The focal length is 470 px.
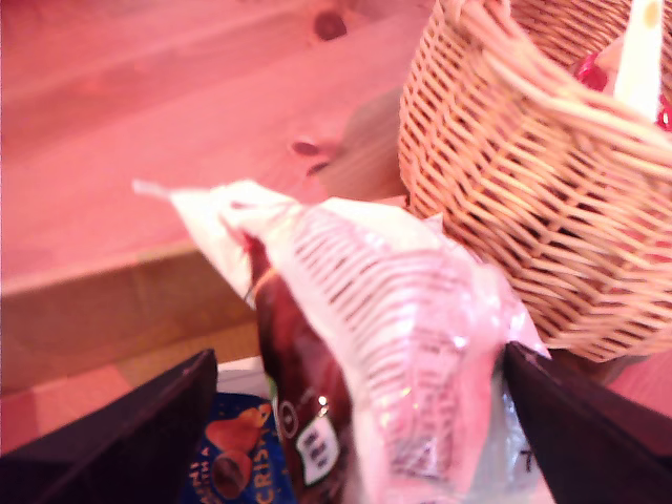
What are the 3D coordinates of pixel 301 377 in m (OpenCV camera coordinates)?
(-0.010, 0.029, 0.114)

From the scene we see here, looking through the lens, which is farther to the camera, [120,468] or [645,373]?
[645,373]

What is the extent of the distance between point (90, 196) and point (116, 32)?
151 mm

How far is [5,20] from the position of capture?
31.3 cm

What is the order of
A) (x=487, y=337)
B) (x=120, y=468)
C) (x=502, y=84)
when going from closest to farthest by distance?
(x=120, y=468), (x=487, y=337), (x=502, y=84)

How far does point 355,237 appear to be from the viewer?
0.401 feet

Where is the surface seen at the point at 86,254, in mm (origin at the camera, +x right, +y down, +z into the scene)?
(-120, -1, 222)

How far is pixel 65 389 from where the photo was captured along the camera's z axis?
7.28 inches

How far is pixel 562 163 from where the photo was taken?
16.1 cm

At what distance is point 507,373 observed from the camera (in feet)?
0.421

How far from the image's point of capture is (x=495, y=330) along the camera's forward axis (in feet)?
0.401

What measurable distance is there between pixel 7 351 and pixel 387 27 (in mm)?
348

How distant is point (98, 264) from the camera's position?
0.153 metres

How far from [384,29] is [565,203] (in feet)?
0.909

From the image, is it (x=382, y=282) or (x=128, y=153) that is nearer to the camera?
(x=382, y=282)

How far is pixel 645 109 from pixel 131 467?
186mm

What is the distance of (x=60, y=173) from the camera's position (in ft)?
0.811

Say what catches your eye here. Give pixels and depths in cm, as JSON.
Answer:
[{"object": "woven basket", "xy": [525, 179], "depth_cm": 17.1}]
